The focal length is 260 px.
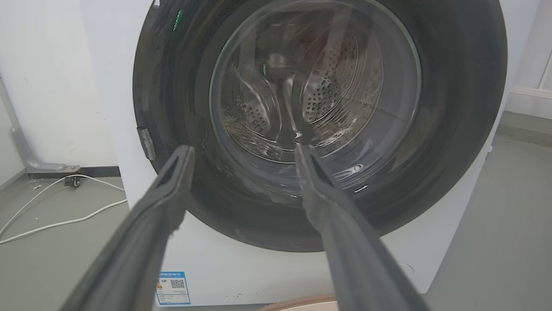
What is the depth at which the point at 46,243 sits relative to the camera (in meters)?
0.729

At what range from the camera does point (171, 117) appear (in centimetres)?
33.4

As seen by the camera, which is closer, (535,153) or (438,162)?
(438,162)

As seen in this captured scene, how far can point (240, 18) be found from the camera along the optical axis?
1.007 ft

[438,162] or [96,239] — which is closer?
[438,162]

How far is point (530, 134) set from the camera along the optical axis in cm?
139.9

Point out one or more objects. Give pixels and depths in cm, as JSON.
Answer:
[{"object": "small grey fitting", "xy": [145, 144], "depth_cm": 33.4}, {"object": "door", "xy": [320, 85], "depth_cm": 42.1}]

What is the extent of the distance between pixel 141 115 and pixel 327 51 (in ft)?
0.913

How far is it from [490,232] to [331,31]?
84.1cm

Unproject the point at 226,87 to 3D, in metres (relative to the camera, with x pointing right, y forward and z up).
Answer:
(-0.072, 0.371, 0.100)

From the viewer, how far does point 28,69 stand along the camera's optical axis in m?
0.795

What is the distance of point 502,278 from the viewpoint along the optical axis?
69.7 centimetres

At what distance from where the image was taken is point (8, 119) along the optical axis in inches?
33.03

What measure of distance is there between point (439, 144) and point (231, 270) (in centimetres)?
42.3

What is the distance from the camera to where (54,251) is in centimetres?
70.8

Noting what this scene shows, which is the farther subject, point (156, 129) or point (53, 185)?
point (53, 185)

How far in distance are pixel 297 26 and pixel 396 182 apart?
0.277 metres

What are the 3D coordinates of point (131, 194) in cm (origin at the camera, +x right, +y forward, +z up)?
(-23.6, 40.9, -6.5)
